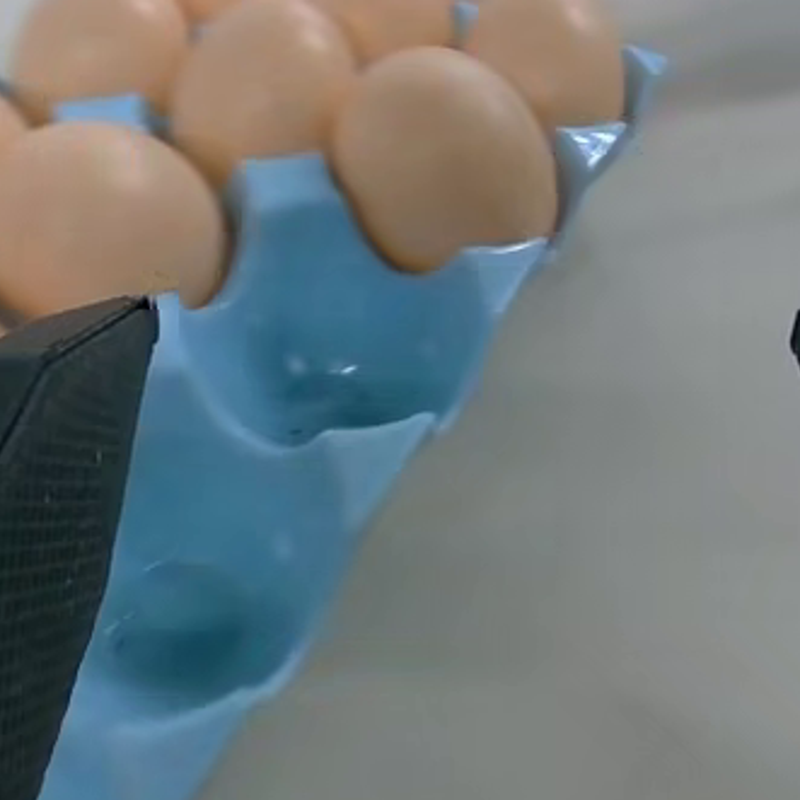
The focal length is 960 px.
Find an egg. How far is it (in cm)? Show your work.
Pixel: (441, 151)
Opposite edges: (339, 184), (538, 124)
Apparent span = sqrt((538 - 339)**2 + (184 - 124)**2) = 208 px
True span ~ 4.0 cm
Depth = focal length * true span / apparent span = 960 * 4.0 / 208 = 18.5 cm
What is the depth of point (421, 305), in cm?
17.5
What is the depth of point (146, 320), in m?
0.101
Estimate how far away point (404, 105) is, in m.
0.176
